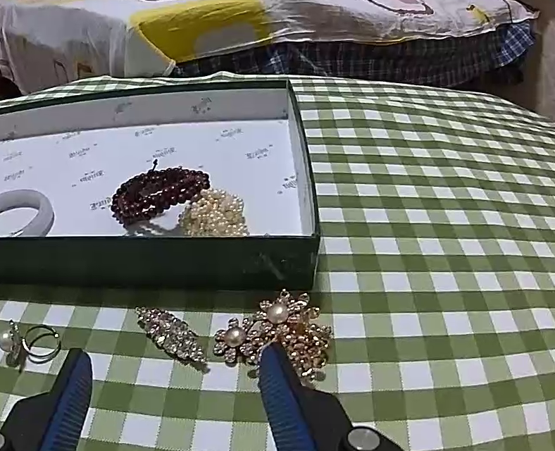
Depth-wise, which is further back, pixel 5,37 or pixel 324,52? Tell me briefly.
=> Pixel 5,37, by depth.
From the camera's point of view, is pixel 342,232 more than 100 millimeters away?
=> Yes.
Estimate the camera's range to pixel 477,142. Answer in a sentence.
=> That's 361 millimeters.
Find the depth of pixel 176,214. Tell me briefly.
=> Somewhere near 263 millimeters.
